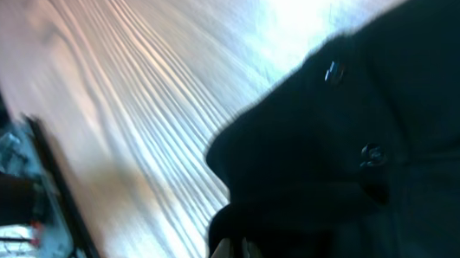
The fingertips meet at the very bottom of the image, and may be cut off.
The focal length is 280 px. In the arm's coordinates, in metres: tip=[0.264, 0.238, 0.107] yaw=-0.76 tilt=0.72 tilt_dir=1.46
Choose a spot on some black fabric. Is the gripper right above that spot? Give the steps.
Black fabric: pixel (424, 100)
Going straight down, the gripper lands at: (291, 231)
Error right in the picture ≈ 0.059 m
Error up in the picture ≈ 0.058 m
Picture right, in the arm's axes = (cos(yaw), sin(yaw)) = (cos(-0.76), sin(-0.76)) = (0.725, -0.689)
Picture up, in the arm's axes = (-sin(yaw), cos(yaw)) = (0.689, 0.725)
Move = error right × picture right + error up × picture up = 0.059 × (0.725, -0.689) + 0.058 × (0.689, 0.725) = (0.083, 0.001) m
Goal = tip + move = (0.264, 0.238) + (0.083, 0.001) = (0.347, 0.239) m
Length of the move = √(0.083² + 0.001²) = 0.083 m
Lined up (within 0.02 m)? 0.083 ≥ 0.02, so no
